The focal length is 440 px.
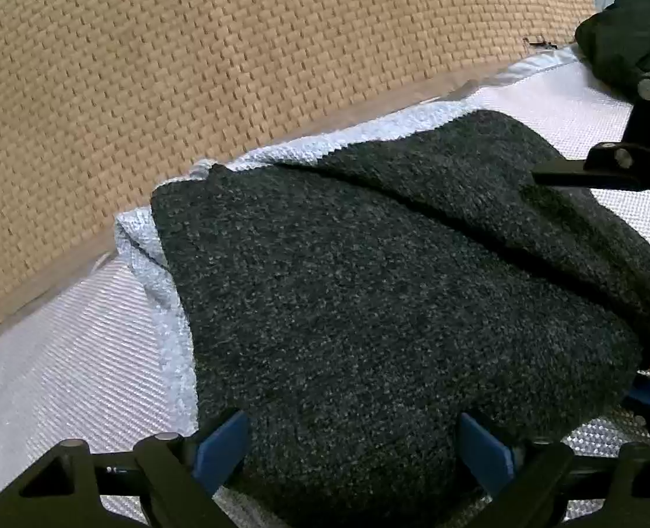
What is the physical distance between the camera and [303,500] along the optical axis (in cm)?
11.7

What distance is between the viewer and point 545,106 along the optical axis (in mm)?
328

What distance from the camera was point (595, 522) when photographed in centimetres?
5.2

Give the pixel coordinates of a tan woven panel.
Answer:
(219,58)

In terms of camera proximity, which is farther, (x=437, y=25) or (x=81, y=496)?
(x=437, y=25)

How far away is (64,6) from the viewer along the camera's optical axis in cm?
32.7

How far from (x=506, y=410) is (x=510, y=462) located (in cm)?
4.4

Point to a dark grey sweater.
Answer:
(406, 297)

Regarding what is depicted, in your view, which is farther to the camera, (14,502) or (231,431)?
(231,431)

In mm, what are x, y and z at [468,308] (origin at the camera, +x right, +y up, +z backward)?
(50, -15, -147)

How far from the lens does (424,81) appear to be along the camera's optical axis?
41.2 cm

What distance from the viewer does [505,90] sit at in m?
0.37

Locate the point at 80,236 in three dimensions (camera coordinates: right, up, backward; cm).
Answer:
(-25.9, 3.5, -41.1)

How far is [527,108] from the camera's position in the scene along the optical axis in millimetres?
332

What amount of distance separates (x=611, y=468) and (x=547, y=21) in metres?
0.47

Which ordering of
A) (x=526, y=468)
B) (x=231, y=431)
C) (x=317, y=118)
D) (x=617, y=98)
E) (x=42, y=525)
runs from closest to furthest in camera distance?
1. (x=42, y=525)
2. (x=526, y=468)
3. (x=231, y=431)
4. (x=617, y=98)
5. (x=317, y=118)

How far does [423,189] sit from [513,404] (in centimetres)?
9.0

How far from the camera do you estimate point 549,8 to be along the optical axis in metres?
0.37
